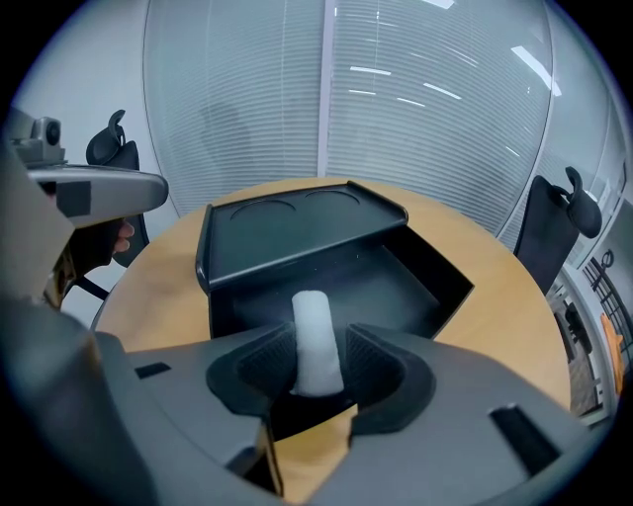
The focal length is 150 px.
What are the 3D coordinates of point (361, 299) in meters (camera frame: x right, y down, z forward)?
(0.047, 0.053, 0.161)

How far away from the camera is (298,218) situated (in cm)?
16.6

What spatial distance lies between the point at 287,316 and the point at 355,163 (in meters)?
0.599

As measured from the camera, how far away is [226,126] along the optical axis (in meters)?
0.467

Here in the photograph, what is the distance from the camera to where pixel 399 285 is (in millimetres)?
180

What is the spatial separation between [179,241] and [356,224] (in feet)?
1.052

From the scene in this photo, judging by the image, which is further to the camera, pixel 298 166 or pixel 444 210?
pixel 298 166

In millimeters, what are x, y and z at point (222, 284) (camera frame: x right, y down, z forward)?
(-74, 24, 101)

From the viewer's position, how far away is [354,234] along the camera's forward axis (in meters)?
0.150

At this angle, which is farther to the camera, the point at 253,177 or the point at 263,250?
the point at 253,177

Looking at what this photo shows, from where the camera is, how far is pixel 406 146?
45.0 cm

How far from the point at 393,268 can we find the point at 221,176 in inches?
33.10

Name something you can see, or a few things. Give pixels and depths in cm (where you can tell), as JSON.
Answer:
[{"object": "open black box", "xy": [396, 277], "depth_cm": 18.9}, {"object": "small white cylinder", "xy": [317, 346]}]

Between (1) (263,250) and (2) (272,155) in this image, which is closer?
(1) (263,250)

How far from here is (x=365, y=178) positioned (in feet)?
1.857

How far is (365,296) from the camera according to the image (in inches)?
6.47

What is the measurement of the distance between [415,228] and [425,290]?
176 millimetres

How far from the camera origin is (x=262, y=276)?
118 mm
